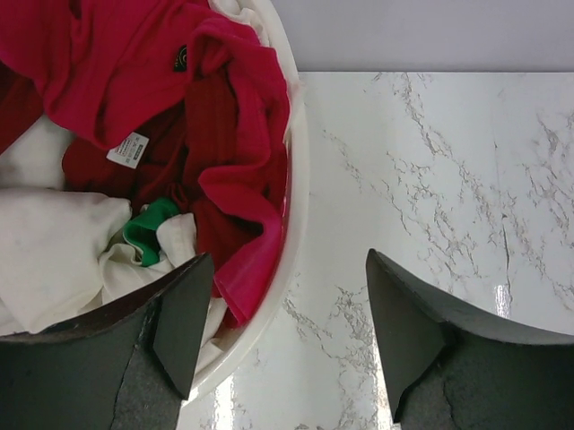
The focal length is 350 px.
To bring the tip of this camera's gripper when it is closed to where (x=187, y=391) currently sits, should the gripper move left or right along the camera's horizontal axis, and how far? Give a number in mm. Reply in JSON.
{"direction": "left", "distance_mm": 32}

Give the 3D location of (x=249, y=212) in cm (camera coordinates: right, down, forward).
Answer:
(-2.6, -0.2, 21.3)

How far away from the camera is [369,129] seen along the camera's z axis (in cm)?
40.5

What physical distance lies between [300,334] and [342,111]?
25.5 cm

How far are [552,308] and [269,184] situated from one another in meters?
0.36

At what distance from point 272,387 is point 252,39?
1.084 feet

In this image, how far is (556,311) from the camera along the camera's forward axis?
0.39m

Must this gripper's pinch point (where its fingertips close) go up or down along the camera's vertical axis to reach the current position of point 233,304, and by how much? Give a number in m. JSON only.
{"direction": "down", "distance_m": 0.032}

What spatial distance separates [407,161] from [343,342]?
0.706 feet

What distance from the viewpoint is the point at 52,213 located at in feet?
0.77

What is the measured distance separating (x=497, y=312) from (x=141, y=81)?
414 mm

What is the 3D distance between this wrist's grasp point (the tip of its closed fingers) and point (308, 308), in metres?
0.25

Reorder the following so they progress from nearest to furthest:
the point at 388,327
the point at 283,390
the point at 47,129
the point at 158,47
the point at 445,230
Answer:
the point at 388,327 → the point at 158,47 → the point at 47,129 → the point at 283,390 → the point at 445,230

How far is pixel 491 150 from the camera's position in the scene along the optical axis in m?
0.41

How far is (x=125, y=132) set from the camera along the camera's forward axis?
0.23 m

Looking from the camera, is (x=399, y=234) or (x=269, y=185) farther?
(x=399, y=234)

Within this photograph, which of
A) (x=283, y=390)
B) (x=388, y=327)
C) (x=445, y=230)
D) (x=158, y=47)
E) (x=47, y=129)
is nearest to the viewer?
(x=388, y=327)

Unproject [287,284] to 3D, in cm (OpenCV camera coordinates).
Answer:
(-0.3, 4.4, 22.6)

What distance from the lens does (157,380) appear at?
87 mm

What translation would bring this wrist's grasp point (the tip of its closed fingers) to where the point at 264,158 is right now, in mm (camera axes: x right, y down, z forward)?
(-16, -56, 77)

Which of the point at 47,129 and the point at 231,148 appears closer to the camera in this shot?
the point at 231,148

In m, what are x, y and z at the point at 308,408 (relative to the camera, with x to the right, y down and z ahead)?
(0.017, 0.204, 0.371)

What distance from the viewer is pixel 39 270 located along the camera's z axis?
233 mm

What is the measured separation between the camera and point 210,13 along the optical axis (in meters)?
0.21

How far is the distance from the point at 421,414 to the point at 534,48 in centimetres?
43.9

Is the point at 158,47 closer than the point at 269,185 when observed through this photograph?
Yes

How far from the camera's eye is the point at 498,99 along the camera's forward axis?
41.6cm
